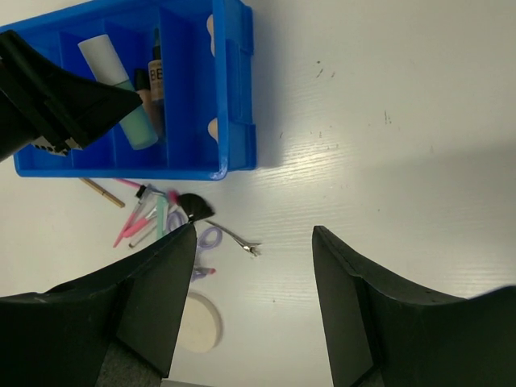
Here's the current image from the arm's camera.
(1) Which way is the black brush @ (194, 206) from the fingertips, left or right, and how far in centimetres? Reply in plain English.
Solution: I'd say 9.1 centimeters left.
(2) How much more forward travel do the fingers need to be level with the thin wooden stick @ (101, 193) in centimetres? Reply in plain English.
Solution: I'd say 23.4 centimeters.
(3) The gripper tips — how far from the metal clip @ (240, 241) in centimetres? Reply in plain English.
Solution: It's 27.0 centimeters.
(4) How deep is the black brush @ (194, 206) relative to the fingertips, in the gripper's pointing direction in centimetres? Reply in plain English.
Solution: About 17.8 centimeters, forward only.
